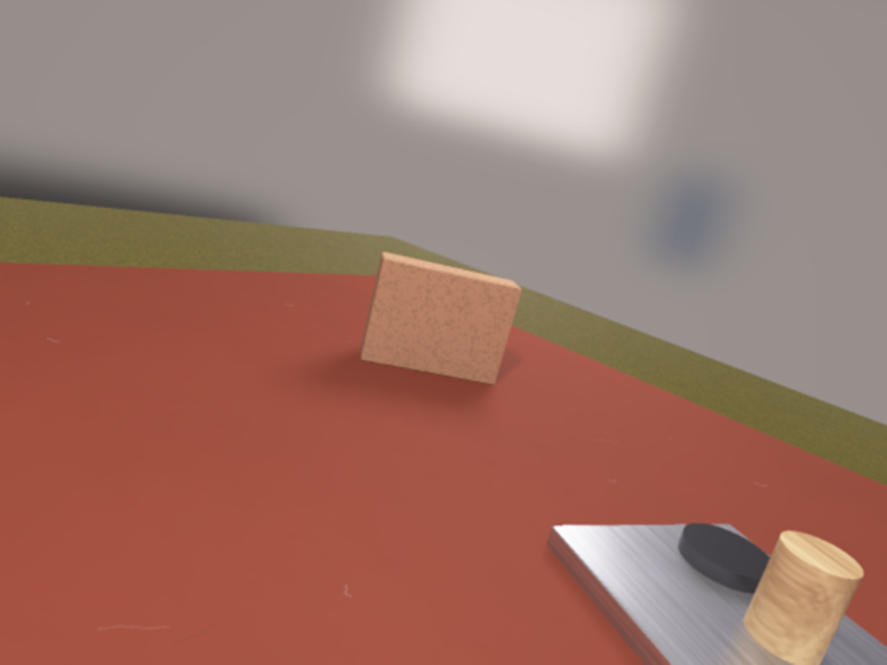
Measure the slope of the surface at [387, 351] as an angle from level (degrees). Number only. 90
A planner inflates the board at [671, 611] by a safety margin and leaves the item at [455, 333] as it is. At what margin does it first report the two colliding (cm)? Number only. 16.2
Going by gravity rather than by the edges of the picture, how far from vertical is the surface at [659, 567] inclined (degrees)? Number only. 90
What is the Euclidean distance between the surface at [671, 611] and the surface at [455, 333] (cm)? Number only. 21.9
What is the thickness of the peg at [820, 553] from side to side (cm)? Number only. 2.4
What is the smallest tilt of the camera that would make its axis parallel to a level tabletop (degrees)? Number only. 15
